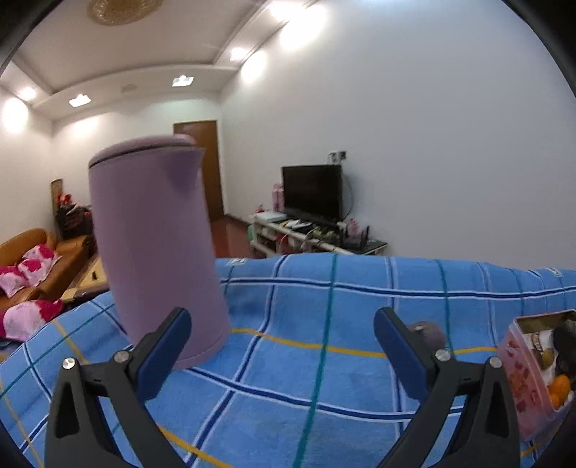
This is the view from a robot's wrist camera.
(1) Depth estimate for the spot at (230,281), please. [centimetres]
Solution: Depth: 32.4 cm.
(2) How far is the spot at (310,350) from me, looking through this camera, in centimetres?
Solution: 22.0 cm.
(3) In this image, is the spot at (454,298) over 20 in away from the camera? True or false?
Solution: false
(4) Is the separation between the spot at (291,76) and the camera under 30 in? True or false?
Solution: false
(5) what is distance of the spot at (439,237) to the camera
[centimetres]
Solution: It's about 110.5 cm away.
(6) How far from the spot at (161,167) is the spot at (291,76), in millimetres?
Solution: Estimated: 2438 mm.
